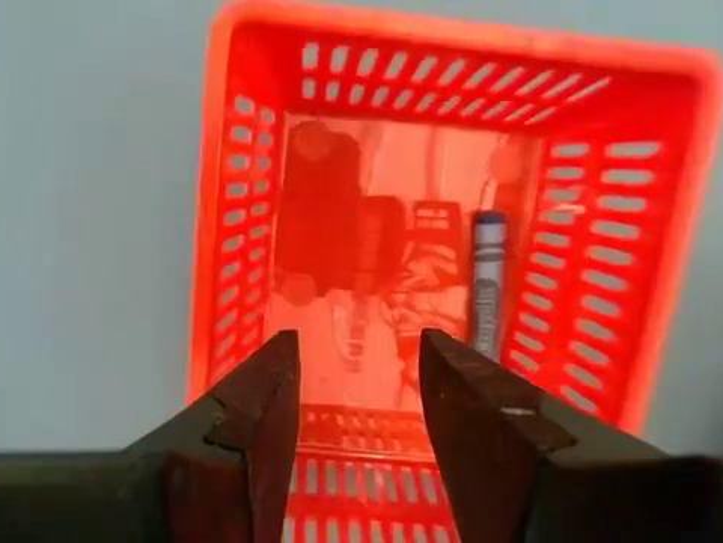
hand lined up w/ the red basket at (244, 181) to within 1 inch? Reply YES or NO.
NO
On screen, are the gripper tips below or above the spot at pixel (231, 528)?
above
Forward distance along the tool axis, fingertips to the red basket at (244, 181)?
3.4 centimeters
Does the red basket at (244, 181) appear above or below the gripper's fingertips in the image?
above
